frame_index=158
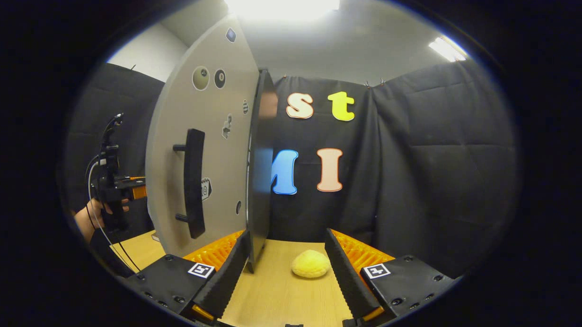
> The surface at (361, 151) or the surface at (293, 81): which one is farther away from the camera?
the surface at (293, 81)
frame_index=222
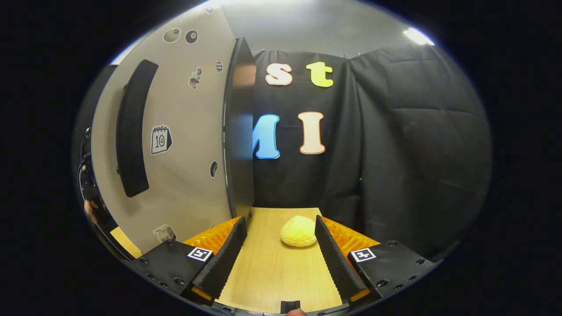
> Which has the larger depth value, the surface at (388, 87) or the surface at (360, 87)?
the surface at (360, 87)
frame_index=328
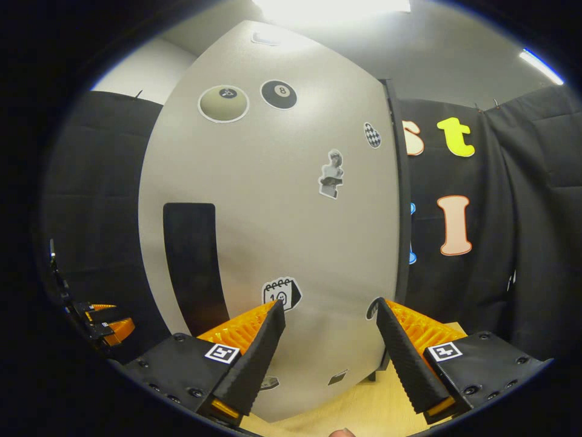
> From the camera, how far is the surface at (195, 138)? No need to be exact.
around 13 centimetres
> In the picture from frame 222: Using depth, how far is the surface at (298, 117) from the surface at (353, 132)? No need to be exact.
around 37 centimetres
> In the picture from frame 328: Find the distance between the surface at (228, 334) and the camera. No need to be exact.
around 9 centimetres
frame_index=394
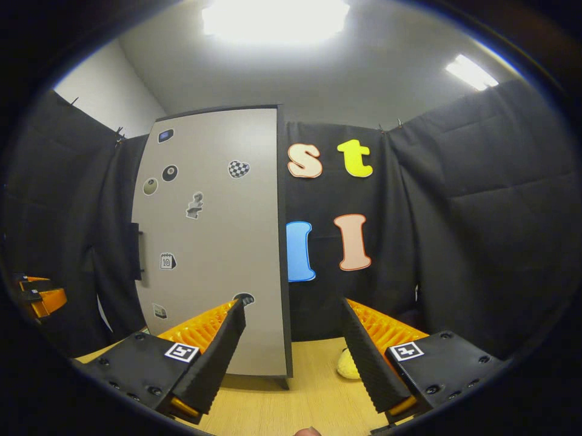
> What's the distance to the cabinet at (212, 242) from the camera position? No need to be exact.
around 36 centimetres
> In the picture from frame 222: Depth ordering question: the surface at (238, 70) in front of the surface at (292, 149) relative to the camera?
yep
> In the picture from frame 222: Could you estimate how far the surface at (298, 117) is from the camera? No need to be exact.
around 86 centimetres
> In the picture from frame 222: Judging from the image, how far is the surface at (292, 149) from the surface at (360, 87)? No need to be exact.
around 71 centimetres
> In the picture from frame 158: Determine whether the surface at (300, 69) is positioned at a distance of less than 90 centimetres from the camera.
nope
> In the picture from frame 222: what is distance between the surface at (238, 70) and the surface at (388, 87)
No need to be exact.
around 81 centimetres
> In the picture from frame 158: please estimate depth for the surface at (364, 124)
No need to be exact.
around 96 centimetres
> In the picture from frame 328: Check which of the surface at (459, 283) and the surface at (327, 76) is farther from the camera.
the surface at (459, 283)
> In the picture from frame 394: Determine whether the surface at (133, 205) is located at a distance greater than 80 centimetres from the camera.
nope
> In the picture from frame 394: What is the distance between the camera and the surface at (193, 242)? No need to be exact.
around 37 centimetres
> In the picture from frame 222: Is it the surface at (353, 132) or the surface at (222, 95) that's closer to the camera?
the surface at (222, 95)
